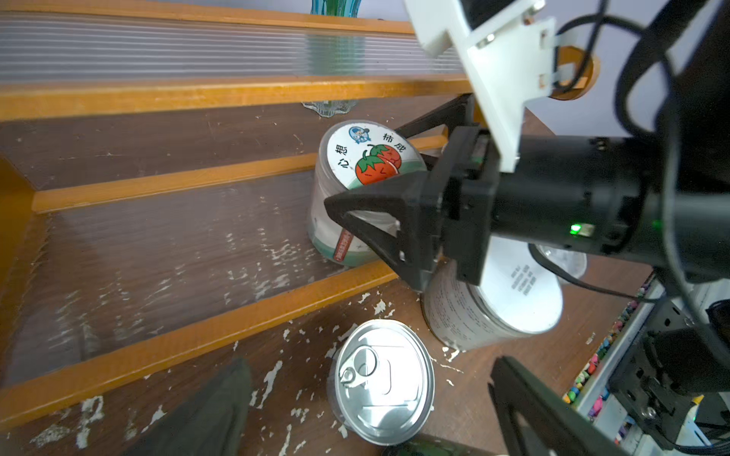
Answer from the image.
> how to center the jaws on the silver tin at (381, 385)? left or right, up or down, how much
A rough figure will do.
0.01 m right, 0.09 m down
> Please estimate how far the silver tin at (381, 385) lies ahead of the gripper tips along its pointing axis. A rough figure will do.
0.05 m
